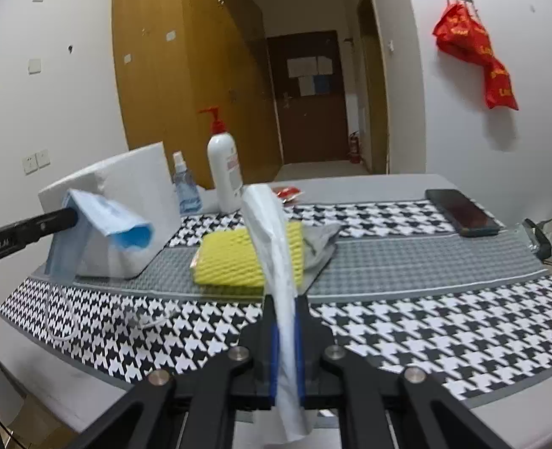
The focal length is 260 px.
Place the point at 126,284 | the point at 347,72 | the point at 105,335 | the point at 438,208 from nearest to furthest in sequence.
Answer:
1. the point at 105,335
2. the point at 126,284
3. the point at 438,208
4. the point at 347,72

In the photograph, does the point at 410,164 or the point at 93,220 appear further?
the point at 410,164

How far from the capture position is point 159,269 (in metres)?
0.344

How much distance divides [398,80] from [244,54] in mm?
1655

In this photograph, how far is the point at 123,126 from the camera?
150.0 cm

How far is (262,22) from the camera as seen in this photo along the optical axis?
3.028 meters

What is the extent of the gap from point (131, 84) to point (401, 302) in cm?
187.8

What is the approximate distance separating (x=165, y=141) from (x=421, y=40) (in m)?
1.608

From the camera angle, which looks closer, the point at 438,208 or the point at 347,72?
the point at 438,208

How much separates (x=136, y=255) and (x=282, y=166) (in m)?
3.690

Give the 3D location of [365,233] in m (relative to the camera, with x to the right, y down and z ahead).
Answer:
(0.125, 0.012, 0.347)

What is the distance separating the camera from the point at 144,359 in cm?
19.8

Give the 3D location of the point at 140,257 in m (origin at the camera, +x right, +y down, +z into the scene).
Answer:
(-0.196, 0.046, 0.339)

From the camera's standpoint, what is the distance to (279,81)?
11.388ft

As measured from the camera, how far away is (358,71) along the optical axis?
9.034ft

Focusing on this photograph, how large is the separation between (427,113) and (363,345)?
4.326ft

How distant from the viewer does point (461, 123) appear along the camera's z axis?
104.4 cm

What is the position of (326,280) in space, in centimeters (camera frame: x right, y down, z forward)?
(5.4, 6.0, 27.2)

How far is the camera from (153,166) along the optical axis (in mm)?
382

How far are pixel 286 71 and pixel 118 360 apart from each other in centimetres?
400.5

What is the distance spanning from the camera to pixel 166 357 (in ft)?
0.657

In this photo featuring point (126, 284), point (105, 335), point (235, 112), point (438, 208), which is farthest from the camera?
point (235, 112)
